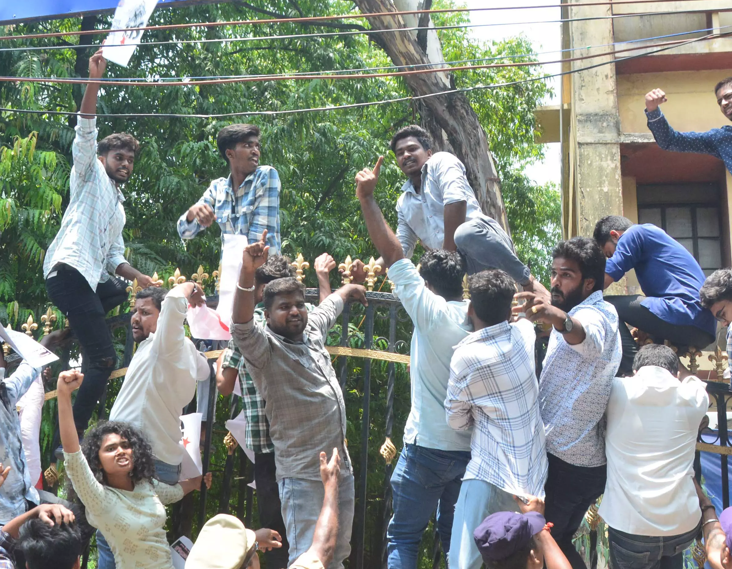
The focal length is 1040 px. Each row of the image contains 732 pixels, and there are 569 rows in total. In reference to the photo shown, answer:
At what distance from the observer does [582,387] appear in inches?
203

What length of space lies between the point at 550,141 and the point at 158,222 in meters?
7.20

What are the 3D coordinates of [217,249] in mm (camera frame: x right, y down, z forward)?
(-1865, -438, 12994)

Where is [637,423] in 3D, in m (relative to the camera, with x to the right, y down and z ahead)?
(1.29, 0.66, 4.99)

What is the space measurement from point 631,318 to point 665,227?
22.8ft

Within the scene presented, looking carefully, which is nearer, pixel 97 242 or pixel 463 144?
pixel 97 242

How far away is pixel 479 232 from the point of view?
5.77 m

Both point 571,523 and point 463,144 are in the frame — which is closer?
point 571,523

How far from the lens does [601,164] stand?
11551 millimetres

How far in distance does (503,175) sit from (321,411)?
11840 millimetres

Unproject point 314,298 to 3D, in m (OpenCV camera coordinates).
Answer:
(-0.33, 0.09, 6.52)

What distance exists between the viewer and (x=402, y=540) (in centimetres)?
524

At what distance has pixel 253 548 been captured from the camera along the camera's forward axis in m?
4.09

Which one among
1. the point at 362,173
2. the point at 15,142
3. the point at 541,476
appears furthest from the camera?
the point at 15,142

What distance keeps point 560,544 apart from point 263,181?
2.76 m

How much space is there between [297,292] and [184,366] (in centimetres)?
73

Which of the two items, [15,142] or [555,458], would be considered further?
[15,142]

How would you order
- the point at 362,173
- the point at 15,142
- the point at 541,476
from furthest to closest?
the point at 15,142 → the point at 362,173 → the point at 541,476

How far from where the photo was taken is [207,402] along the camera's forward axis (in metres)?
6.20

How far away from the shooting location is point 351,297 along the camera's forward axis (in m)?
5.88

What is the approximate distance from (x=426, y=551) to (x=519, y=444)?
32.5 feet

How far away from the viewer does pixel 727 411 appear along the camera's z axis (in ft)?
31.9

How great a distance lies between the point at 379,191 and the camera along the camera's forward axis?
15.0m
